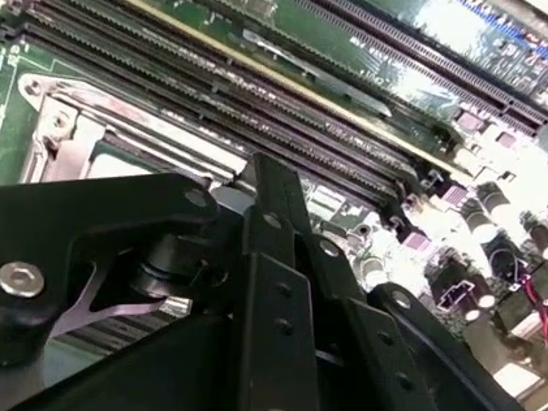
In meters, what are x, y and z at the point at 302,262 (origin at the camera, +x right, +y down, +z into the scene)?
(0.007, 0.013, 0.123)

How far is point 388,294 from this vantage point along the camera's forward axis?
0.413 ft

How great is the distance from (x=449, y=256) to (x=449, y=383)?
10.3cm

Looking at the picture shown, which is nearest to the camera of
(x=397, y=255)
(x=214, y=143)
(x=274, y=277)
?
(x=274, y=277)

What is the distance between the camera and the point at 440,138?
16.4cm

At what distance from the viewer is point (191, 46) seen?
0.156 metres

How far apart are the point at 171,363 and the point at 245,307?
0.016m

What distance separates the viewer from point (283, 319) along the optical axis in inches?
3.39

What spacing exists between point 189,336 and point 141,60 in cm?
10.5

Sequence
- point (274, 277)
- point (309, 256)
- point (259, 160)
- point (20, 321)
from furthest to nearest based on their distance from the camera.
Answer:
1. point (259, 160)
2. point (309, 256)
3. point (274, 277)
4. point (20, 321)

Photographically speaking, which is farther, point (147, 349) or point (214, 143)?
point (214, 143)

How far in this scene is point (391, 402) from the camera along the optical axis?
0.080m

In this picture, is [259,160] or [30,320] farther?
[259,160]

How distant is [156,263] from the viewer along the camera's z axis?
11.0cm

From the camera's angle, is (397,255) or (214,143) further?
(397,255)

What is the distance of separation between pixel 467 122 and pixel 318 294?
9.3 centimetres

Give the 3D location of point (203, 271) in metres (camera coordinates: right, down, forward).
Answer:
(-0.016, 0.015, 0.114)

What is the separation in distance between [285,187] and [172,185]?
0.136 ft

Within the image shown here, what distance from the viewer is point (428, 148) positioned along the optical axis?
149 millimetres

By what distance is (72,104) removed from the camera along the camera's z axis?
166 mm

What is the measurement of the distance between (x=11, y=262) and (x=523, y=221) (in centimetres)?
17.9

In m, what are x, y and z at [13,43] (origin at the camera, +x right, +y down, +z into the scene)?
(-0.077, -0.048, 0.147)

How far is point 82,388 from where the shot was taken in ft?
0.211
